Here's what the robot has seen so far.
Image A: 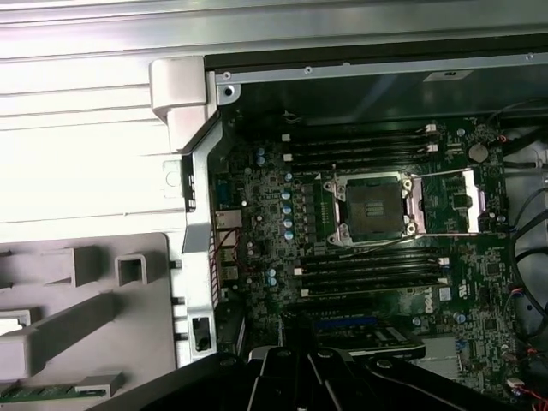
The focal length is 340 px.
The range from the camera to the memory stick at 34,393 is 14 in.
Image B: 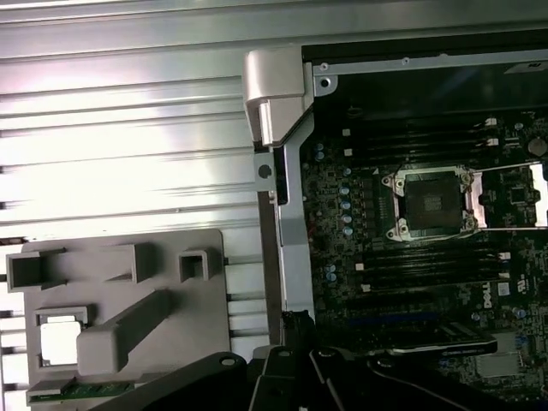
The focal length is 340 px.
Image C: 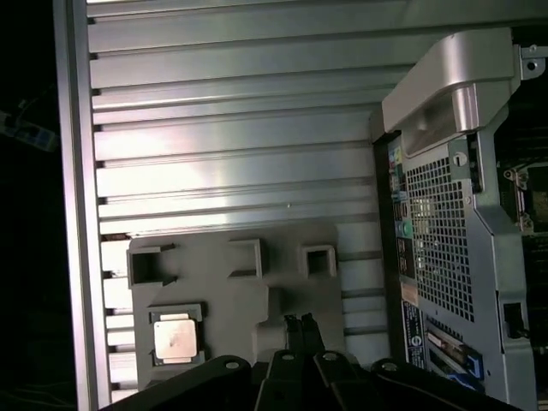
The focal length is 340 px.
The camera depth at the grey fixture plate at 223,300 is 14 in.
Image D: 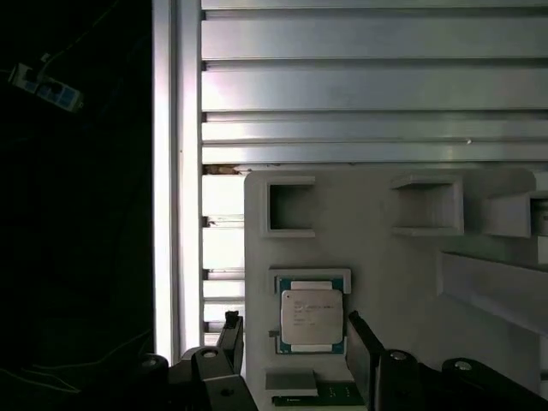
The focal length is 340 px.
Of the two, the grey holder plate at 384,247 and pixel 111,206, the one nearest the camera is the grey holder plate at 384,247.
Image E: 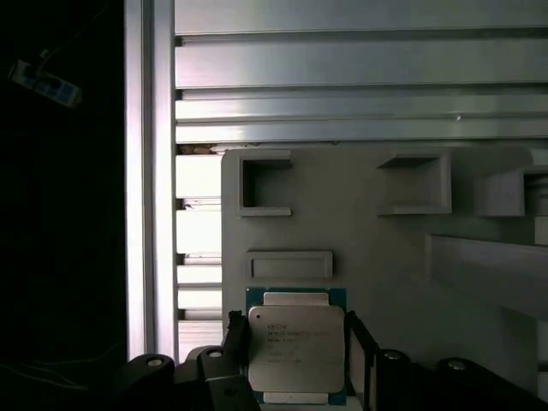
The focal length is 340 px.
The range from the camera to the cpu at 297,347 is 6 in.
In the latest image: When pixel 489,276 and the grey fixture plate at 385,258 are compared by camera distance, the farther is the grey fixture plate at 385,258.
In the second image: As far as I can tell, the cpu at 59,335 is 14 in from the camera.
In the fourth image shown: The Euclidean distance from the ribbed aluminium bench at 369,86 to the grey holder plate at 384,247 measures 5 in.
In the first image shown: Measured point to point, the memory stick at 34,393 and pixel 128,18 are 16 in apart.
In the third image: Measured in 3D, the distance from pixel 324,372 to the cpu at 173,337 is 11 in.
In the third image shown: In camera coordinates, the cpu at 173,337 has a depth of 13 in.
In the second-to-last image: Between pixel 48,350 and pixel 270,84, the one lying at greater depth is pixel 48,350.
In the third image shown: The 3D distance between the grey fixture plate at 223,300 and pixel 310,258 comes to 4 in.
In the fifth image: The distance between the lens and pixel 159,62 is 10 in.
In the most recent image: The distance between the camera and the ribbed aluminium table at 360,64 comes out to 10 in.
